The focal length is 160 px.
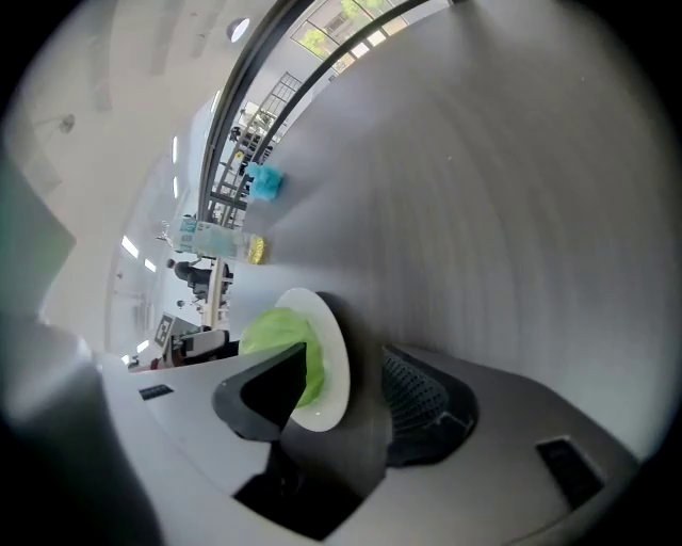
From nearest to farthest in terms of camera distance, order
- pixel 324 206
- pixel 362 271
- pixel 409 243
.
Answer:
pixel 409 243, pixel 362 271, pixel 324 206

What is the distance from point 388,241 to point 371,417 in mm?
132

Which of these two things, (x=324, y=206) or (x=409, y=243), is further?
(x=324, y=206)

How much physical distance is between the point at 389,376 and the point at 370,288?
6.0cm

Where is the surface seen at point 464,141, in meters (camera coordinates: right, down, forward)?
(0.083, -0.086, 0.075)

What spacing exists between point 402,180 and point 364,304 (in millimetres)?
98

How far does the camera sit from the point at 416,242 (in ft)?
0.32

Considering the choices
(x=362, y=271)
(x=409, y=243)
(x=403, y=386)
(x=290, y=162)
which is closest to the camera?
(x=403, y=386)

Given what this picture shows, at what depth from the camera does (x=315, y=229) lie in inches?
7.13

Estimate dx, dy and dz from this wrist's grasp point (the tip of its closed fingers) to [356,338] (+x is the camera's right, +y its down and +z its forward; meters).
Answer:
(0.019, 0.000, 0.012)

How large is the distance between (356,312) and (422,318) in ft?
0.17

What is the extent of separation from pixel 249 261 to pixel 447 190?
0.33 meters

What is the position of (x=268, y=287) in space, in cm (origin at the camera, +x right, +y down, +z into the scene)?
(-12.5, 3.0, 26.2)

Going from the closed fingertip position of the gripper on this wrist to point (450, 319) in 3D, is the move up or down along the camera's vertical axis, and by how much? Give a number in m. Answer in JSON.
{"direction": "up", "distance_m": 0.026}

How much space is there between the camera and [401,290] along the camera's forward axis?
0.10 m

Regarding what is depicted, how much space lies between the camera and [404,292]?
0.322ft

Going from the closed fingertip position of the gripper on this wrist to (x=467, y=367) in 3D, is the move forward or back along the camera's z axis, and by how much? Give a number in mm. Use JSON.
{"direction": "back", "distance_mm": 57}

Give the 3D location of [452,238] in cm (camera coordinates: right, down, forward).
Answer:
(6.4, -1.8, 8.1)

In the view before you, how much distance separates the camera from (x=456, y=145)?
0.260 ft

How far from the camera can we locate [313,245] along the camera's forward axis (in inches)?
7.06

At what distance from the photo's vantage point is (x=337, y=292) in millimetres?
141

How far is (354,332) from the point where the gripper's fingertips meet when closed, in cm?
2.3

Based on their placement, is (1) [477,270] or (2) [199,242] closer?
(1) [477,270]

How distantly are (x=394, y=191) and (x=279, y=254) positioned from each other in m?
0.20

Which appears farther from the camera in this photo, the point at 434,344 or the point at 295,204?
the point at 295,204

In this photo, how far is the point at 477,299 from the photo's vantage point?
0.07m

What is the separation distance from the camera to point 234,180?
257.4 cm
